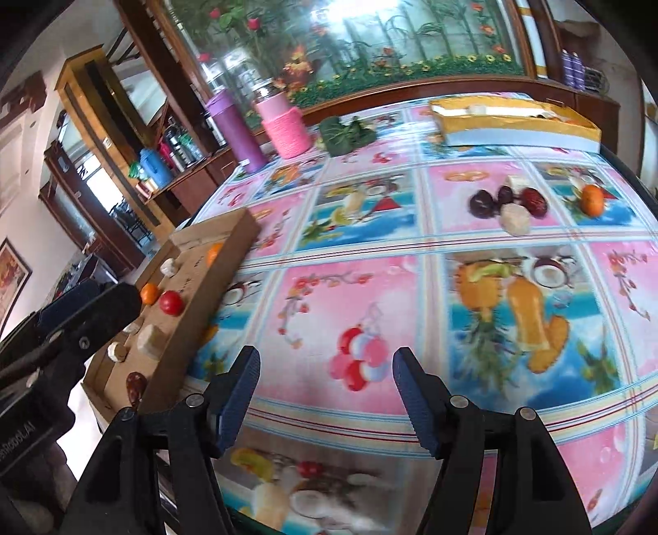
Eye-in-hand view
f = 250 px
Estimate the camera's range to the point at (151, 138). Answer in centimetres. 155.3 cm
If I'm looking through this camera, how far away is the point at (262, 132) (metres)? 1.247 m
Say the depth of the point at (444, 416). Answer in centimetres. 6.5 cm
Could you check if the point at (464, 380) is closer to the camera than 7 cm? no
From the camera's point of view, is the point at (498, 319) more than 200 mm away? no
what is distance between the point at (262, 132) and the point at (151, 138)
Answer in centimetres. 126.6 cm
